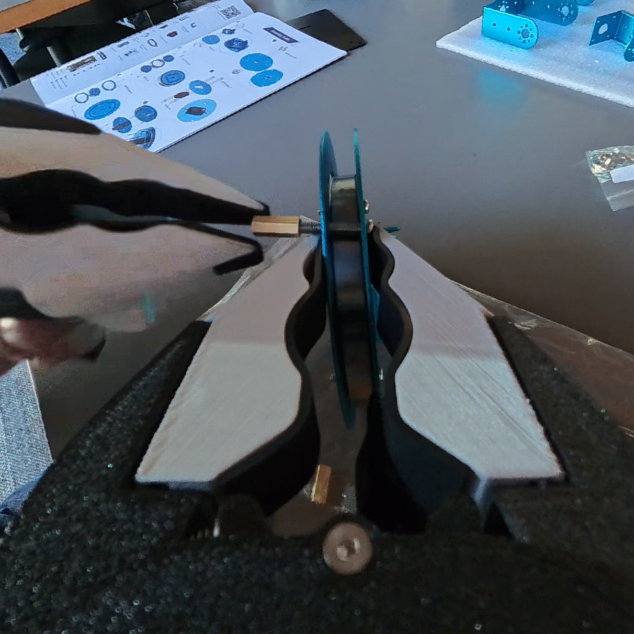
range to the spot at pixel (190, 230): 13.2 cm
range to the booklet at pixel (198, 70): 46.4 cm
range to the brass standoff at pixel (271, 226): 13.6 cm
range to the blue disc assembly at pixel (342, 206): 12.6 cm
